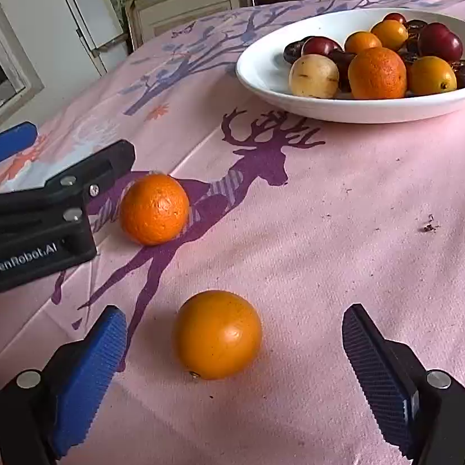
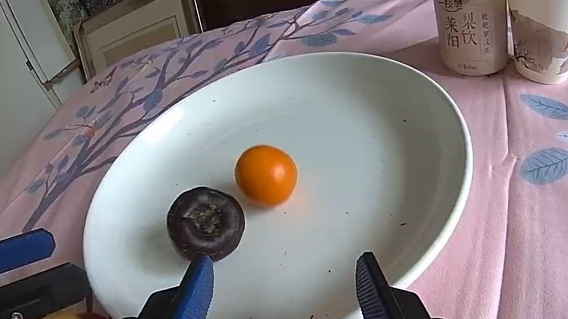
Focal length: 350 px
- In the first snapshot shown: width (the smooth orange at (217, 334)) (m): 0.04
